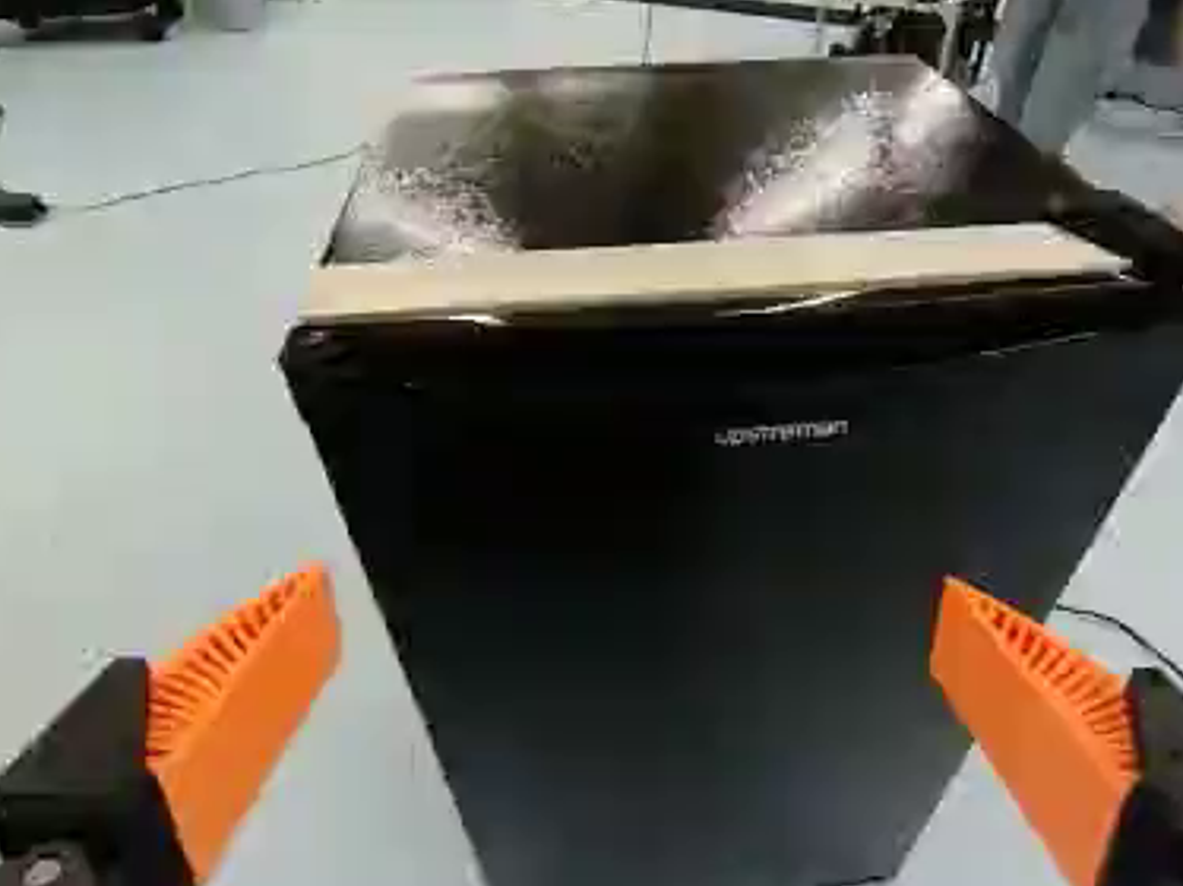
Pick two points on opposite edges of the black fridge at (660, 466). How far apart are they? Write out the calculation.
Actual span ≈ 73.9 cm
Opposite edges: (456, 811), (904, 57)
Span in the image = √((904 - 456)² + (811 - 57)²) = 877 px
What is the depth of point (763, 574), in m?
0.47
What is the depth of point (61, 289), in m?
1.93
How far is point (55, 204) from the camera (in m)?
2.32
